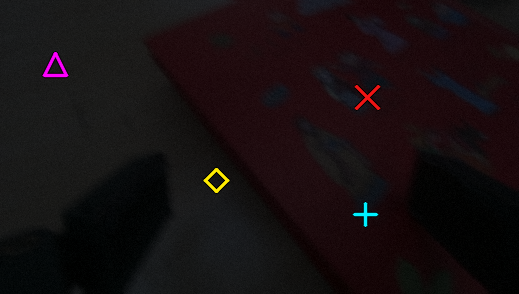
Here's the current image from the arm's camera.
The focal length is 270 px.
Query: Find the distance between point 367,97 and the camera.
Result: About 12.1 centimeters
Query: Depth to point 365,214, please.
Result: About 9.1 centimeters
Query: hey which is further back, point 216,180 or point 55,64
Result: Point 55,64
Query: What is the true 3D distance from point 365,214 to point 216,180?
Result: About 7.3 centimeters
